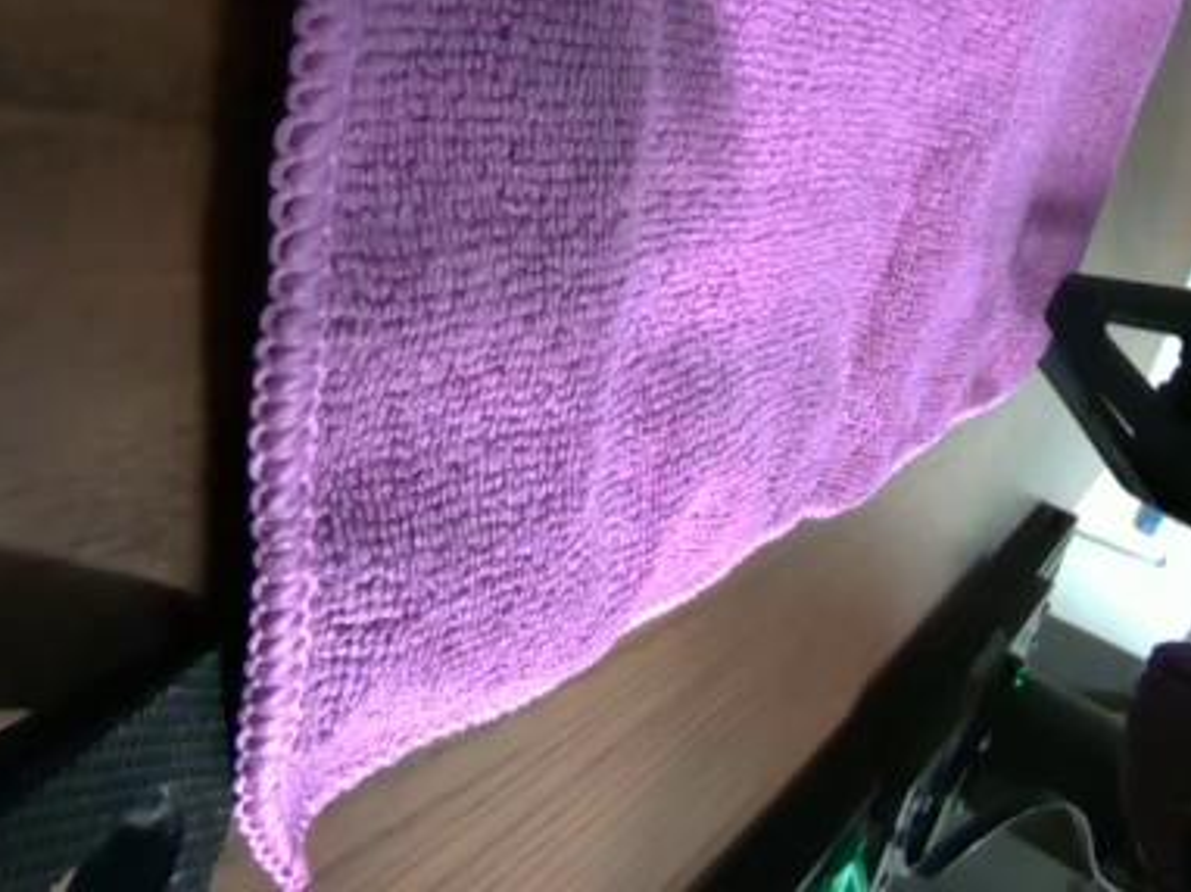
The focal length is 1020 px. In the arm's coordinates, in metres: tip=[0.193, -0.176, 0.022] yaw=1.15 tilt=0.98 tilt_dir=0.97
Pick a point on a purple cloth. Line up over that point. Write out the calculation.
Purple cloth: pixel (740, 14)
Going straight down, the gripper lands at: (478, 579)
Offset right in the image ≈ 0.056 m
Offset up in the image ≈ 0.044 m
Image right, in the arm's axes = (cos(yaw), sin(yaw)) = (cos(1.15), sin(1.15)) = (0.408, 0.913)
Image up, in the arm's axes = (-sin(yaw), cos(yaw)) = (-0.913, 0.408)
Move = offset right * image right + offset up * image up = 0.056 * (0.408, 0.913) + 0.044 * (-0.913, 0.408) = (-0.017, 0.069) m
New position = tip + move = (0.193, -0.176) + (-0.017, 0.069) = (0.176, -0.107) m
Distance to move = sqrt((-0.017)^2 + 0.069^2) = 0.071 m
Lined up already (within 0.02 m)? 0.071 >= 0.02, so no
